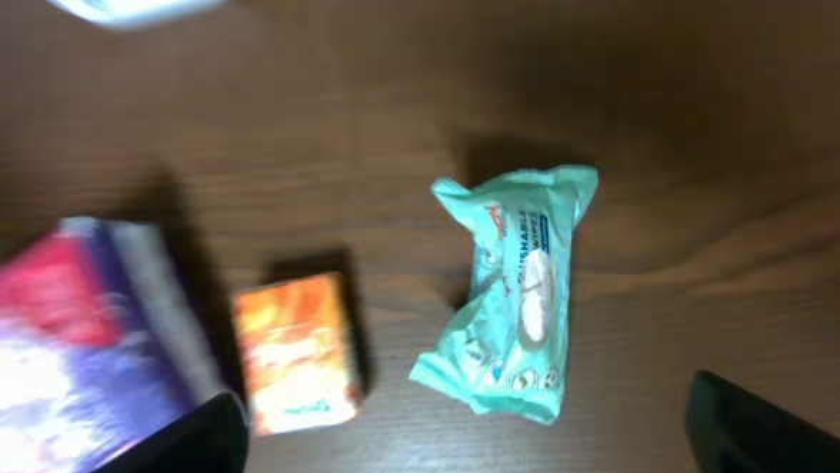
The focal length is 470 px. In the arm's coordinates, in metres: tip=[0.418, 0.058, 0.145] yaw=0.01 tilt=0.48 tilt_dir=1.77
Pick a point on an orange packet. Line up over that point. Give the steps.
Orange packet: pixel (290, 315)
Going straight down, the gripper lands at: (479, 344)
Offset right in the picture ≈ -0.092 m
Offset up in the picture ≈ 0.011 m
Picture right, in the arm's axes = (cos(yaw), sin(yaw)) = (cos(0.01), sin(0.01)) = (1.000, 0.010)
Picture up, in the arm's axes = (-sin(yaw), cos(yaw)) = (-0.010, 1.000)
Move = offset right * picture right + offset up * picture up = -0.092 * (1.000, 0.010) + 0.011 * (-0.010, 1.000) = (-0.092, 0.010) m
Goal = tip + move = (0.418, 0.058) + (-0.092, 0.010) = (0.326, 0.068) m
Distance to move = sqrt((-0.092)^2 + 0.010^2) = 0.093 m
Lined up before moving (within 0.02 m)? 0.093 >= 0.02, so no
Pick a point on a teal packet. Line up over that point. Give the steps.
Teal packet: pixel (493, 366)
Going straight down, the gripper lands at: (479, 344)
Offset right in the picture ≈ 0.007 m
Offset up in the picture ≈ -0.010 m
Picture right, in the arm's axes = (cos(yaw), sin(yaw)) = (cos(0.01), sin(0.01)) = (1.000, 0.010)
Picture up, in the arm's axes = (-sin(yaw), cos(yaw)) = (-0.010, 1.000)
Move = offset right * picture right + offset up * picture up = 0.007 * (1.000, 0.010) + (-0.010) * (-0.010, 1.000) = (0.007, -0.010) m
Goal = tip + move = (0.418, 0.058) + (0.007, -0.010) = (0.425, 0.048) m
Distance to move = sqrt(0.007^2 + (-0.010)^2) = 0.012 m
Lined up before moving (within 0.02 m)? 0.012 < 0.02, so yes
